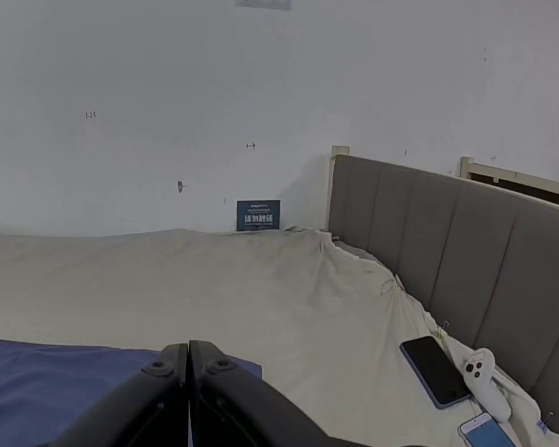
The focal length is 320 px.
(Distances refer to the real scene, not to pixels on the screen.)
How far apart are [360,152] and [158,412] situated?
4.480ft

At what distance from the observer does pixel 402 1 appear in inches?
47.72

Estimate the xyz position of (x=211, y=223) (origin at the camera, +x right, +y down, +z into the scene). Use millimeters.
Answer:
(-266, -1, 1221)

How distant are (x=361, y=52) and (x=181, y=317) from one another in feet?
4.044

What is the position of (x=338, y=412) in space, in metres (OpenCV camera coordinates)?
(0.102, 0.277, 0.424)

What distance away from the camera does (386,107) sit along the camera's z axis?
1.318 m

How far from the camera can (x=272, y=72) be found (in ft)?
3.724

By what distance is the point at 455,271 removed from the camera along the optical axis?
0.610m

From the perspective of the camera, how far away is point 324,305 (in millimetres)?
698

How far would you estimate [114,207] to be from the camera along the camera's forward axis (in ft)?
3.563

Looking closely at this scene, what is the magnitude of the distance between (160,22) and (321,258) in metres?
1.000

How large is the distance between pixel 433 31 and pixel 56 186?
1.853 metres

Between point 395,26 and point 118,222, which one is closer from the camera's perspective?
point 118,222

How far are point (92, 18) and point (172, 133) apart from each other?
0.559 meters

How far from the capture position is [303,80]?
46.36 inches

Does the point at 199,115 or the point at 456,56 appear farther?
the point at 456,56

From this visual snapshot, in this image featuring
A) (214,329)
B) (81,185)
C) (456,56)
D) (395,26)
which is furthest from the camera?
(456,56)

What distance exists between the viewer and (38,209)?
98.8 centimetres

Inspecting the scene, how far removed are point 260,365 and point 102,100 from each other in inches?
40.51

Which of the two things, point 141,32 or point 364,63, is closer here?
point 141,32

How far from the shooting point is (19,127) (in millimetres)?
882

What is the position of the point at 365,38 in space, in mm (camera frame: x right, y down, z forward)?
(412, -771, 1207)

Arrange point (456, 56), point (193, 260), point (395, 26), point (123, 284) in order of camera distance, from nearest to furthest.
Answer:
point (123, 284) < point (193, 260) < point (395, 26) < point (456, 56)
